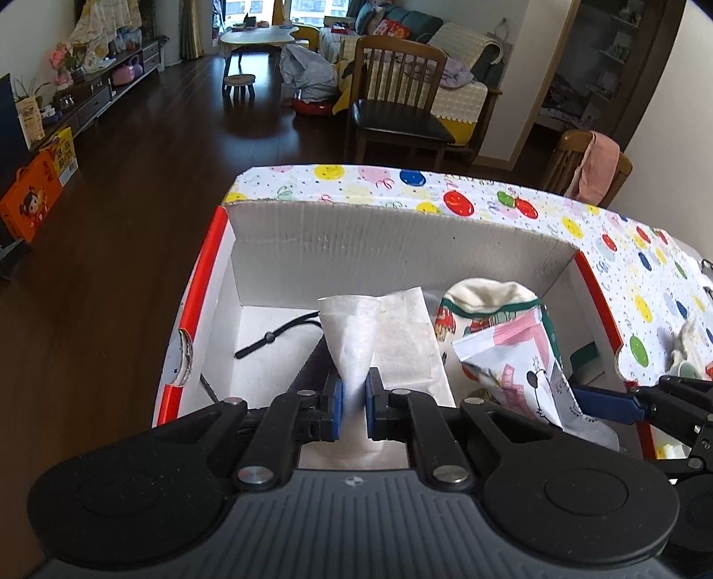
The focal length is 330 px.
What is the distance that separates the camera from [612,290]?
37.2cm

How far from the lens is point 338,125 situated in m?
2.057

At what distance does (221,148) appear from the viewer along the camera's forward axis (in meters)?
1.735

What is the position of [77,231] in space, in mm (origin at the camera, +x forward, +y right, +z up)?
(1205, -1364, 318)

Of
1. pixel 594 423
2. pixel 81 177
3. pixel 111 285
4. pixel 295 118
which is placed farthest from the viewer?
pixel 295 118

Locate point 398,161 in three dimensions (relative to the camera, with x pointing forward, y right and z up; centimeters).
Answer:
(171.9, 24.4, 73.7)

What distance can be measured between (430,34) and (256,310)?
2628 millimetres

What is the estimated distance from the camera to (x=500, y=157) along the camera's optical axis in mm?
1981

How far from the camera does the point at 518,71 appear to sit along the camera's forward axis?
147.2cm

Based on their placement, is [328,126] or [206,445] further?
[328,126]

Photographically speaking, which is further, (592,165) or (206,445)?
(592,165)

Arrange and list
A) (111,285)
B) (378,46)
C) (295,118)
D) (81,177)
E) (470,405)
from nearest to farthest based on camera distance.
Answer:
(470,405)
(111,285)
(378,46)
(81,177)
(295,118)

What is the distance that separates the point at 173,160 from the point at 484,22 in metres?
2.166

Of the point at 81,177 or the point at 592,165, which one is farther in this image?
the point at 81,177

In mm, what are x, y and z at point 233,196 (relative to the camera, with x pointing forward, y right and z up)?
(361, -141, 117)

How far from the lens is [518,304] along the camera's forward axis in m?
0.213

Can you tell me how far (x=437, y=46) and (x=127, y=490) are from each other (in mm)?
2486

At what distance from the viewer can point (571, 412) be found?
0.166m

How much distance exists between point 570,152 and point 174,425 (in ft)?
3.822

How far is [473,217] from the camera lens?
404mm

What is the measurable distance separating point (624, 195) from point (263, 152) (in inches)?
71.90

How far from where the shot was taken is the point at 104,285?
3.476 ft

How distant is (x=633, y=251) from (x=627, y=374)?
310 millimetres
